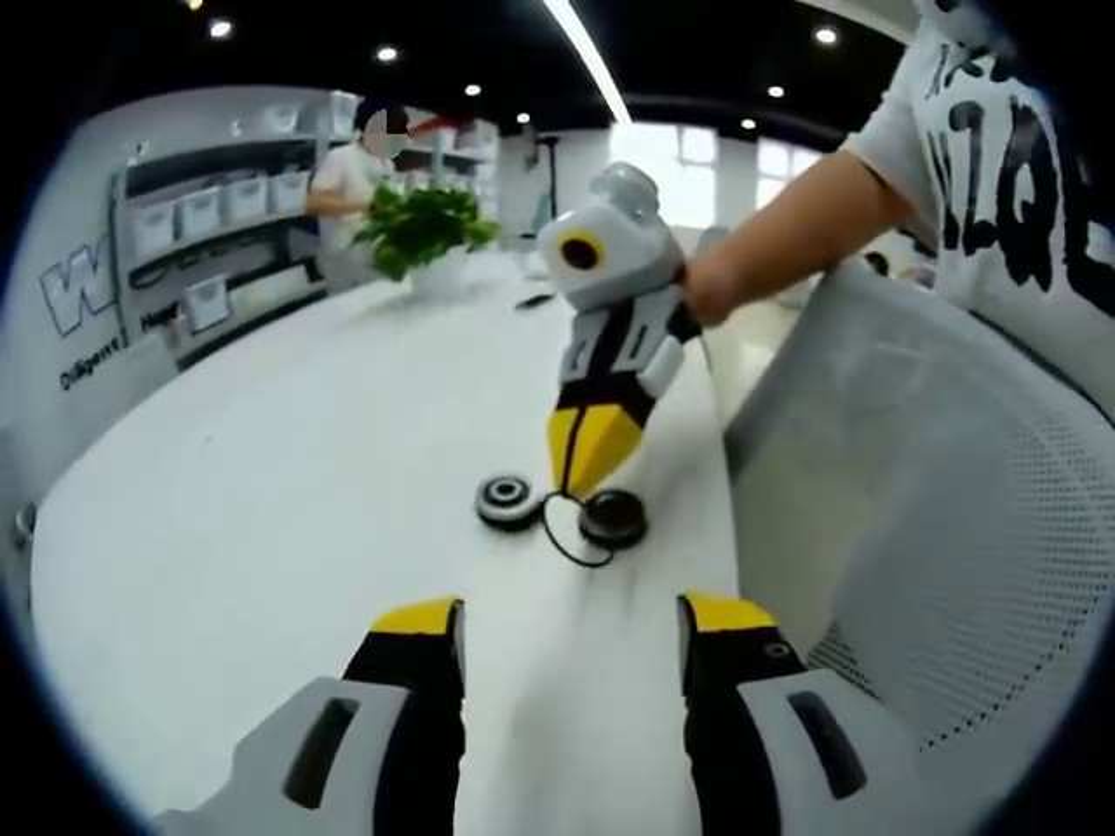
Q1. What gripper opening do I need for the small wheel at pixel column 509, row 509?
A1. roughly 40 mm

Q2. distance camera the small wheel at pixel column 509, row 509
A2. roughly 223 mm

